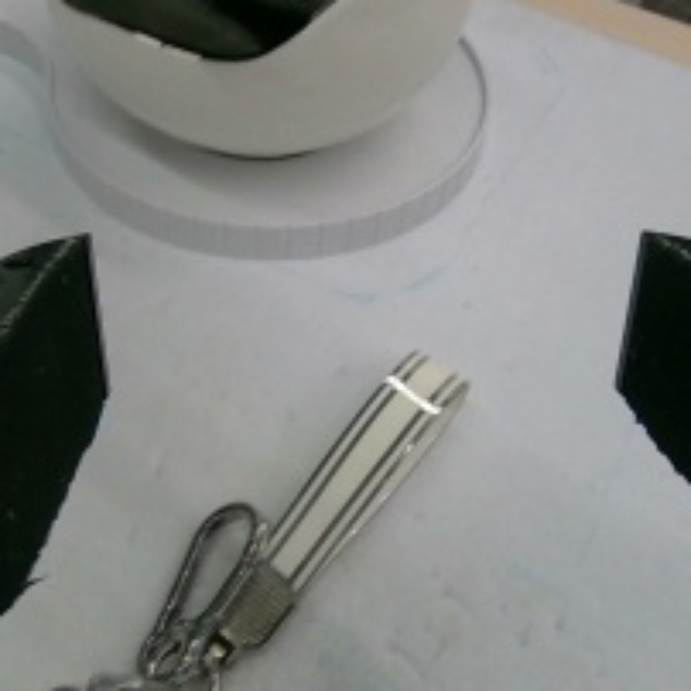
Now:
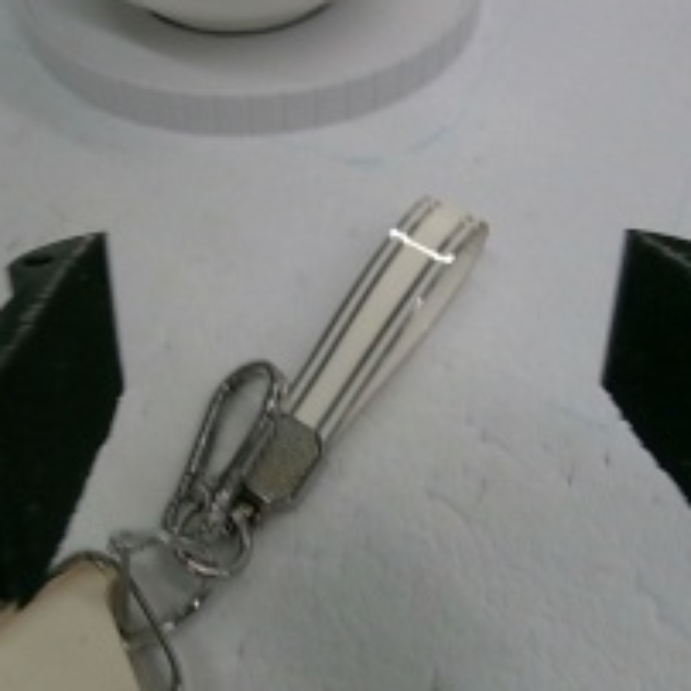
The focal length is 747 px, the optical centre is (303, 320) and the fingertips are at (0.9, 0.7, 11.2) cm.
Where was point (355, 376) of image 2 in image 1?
[336, 523]
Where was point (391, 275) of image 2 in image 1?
[382, 421]
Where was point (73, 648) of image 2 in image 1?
out of view
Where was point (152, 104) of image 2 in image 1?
[164, 220]
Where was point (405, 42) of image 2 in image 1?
[409, 186]
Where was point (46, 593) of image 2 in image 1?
out of view
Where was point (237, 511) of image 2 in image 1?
[209, 654]
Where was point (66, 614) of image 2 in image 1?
out of view
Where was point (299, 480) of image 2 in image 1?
[270, 628]
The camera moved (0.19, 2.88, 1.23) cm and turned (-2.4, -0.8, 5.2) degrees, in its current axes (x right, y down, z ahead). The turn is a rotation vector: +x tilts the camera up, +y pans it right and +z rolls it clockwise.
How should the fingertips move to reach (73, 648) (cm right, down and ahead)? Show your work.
In image 1: out of view, so can't triangulate
Estimated depth ~ 13.6 cm
Right of the camera = (x - centre x) * depth / focal length = (73 - 303) * 13.6 / 747 = -4.2 cm
Down from the camera = (y - centre y) * depth / focal length = (648 - 320) * 13.6 / 747 = 6.0 cm
Offset = (right, down, depth) - fingertips = (-4.2, 6.0, 13.6) - (0.9, 0.7, 11.2) = (-5.1, 5.3, 2.4) cm
Between the fingers? no
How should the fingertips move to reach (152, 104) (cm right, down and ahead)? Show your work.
In image 1: (164, 220)
Lens distortion: small
Corrected for the turn = (164, 220) rotated by (2.4, 0.8, -5.2) degrees = (164, 201)
Parallax in y = 201 - 104 = 97 px
Pixels from centre = 201 - 320 = -119 px
Depth = (focal length * move down - pixels from centre * move ahead) / parallax = (747 * 2.88 - (-119) * 1.23) / 97 = (2151.36 - (-146.37)) / 97 = 2297.73 / 97 = 23.7 cm
Right of the camera = (x - centre x) * depth / focal length = (152 - 303) * 23.7 / 747 = -4.8 cm
Down from the camera = (y - centre y) * depth / focal length = (104 - 320) * 23.7 / 747 = -6.9 cm
Offset = (right, down, depth) - fingertips = (-4.8, -6.9, 23.7) - (0.9, 0.7, 11.2) = (-5.7, -7.6, 12.5) cm
Between the fingers? no
